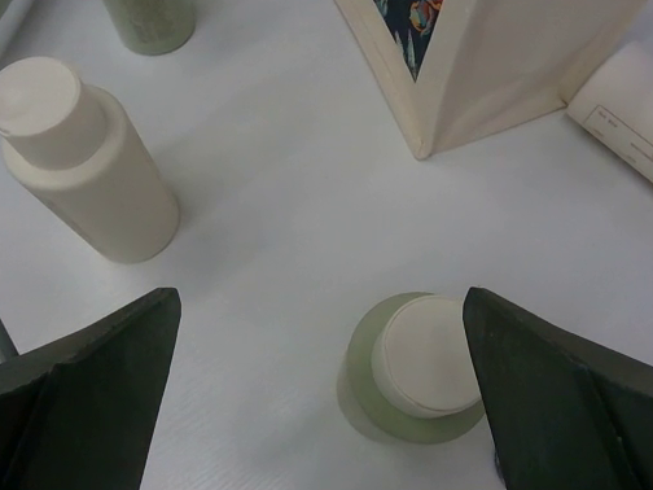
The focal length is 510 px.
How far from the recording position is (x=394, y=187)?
40.3 cm

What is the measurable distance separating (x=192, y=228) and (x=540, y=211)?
27.2 centimetres

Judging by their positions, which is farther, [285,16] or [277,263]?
[285,16]

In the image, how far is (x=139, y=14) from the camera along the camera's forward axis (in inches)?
15.81

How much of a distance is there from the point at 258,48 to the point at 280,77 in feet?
0.124

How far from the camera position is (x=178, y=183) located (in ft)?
1.316

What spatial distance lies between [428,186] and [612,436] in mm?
342

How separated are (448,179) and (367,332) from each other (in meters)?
0.209

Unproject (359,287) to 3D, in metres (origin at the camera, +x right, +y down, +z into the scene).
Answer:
(0.024, 0.031, 0.374)

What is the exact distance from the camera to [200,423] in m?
0.338

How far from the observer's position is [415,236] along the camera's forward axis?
0.388m

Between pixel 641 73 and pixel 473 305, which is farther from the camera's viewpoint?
pixel 641 73

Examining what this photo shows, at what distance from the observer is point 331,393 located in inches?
13.65

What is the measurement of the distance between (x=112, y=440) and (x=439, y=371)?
129 millimetres

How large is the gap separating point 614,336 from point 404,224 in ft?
0.559

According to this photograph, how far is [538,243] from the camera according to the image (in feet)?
1.275

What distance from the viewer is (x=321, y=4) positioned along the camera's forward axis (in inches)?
18.51

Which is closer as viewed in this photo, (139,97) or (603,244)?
(603,244)

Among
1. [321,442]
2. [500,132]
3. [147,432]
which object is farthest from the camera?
[500,132]

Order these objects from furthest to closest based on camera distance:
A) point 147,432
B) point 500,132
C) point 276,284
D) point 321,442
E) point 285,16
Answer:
point 285,16
point 500,132
point 276,284
point 321,442
point 147,432

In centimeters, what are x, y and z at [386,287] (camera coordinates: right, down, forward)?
(4.4, 3.1, 37.4)

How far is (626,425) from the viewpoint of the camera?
70 mm

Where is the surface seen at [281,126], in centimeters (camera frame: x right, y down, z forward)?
(-3.7, -9.9, 42.2)
